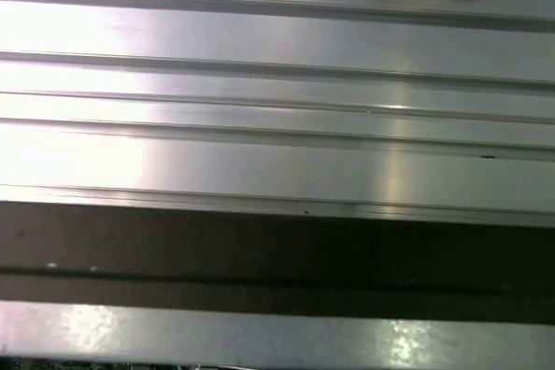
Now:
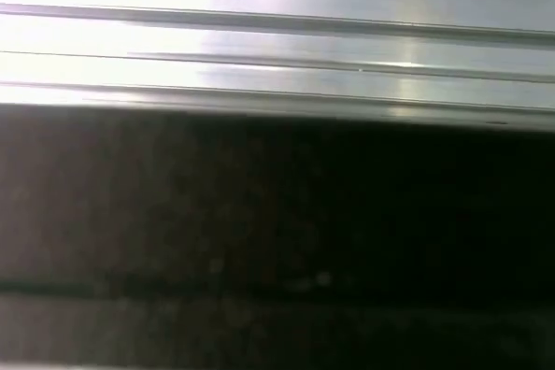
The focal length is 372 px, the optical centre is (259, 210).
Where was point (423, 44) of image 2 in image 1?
[422, 91]
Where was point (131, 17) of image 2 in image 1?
[173, 67]
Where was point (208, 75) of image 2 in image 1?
[239, 117]
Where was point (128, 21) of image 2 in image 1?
[170, 70]
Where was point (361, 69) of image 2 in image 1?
[369, 112]
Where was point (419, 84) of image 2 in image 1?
[419, 125]
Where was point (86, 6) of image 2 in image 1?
[134, 58]
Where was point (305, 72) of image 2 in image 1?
[322, 115]
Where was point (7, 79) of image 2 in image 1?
[64, 120]
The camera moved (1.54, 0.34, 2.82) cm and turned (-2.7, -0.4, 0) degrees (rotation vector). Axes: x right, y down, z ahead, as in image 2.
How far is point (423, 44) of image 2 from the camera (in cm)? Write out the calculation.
Same point in image 1: (422, 91)
Lens distortion: small
Corrected for the turn = (422, 91) rotated by (2.7, 0.4, 0) degrees = (428, 71)
Shift in y = 71 - 44 = 27 px
Pixels from centre = 71 - 210 = -139 px
Depth = (focal length · move down - pixels from centre · move ahead) / shift = (372 · 0.34 - (-139) · 2.82) / 27 = (126.48 - (-391.98)) / 27 = 518.46 / 27 = 19.2 cm
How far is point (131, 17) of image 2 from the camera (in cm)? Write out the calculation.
Same point in image 1: (173, 67)
Lens distortion: small
Corrected for the turn = (173, 67) rotated by (2.7, 0.4, 0) degrees = (174, 47)
Shift in x = 174 - 131 = 43 px
Pixels from centre = 174 - 259 = -85 px
Depth = (focal length · move right - pixels from centre · move ahead) / shift = (372 · 1.54 - (-85) · 2.82) / 43 = (572.88 - (-239.7)) / 43 = 812.58 / 43 = 18.9 cm
